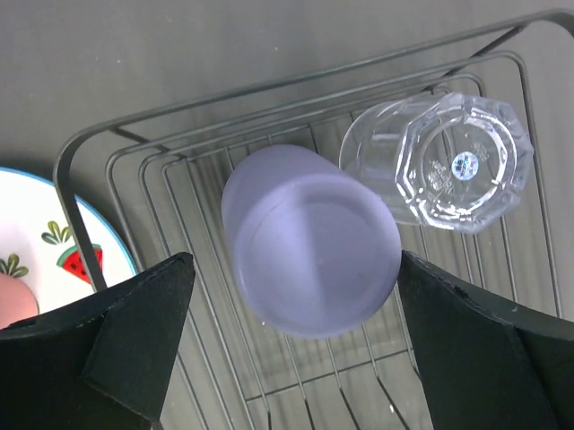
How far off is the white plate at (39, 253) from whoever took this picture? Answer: 25.3 cm.
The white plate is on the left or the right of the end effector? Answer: Left.
